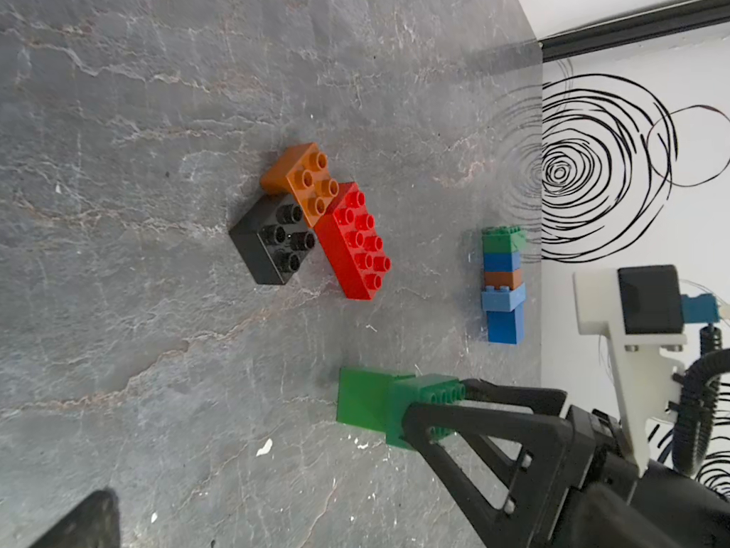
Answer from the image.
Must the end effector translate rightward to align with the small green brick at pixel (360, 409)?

yep

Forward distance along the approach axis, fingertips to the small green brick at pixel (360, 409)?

Something like 15.3cm.

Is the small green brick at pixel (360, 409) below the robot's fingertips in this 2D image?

Nope.

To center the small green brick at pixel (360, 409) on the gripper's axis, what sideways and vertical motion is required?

Move the gripper 1.0cm to the right and 13.0cm down.

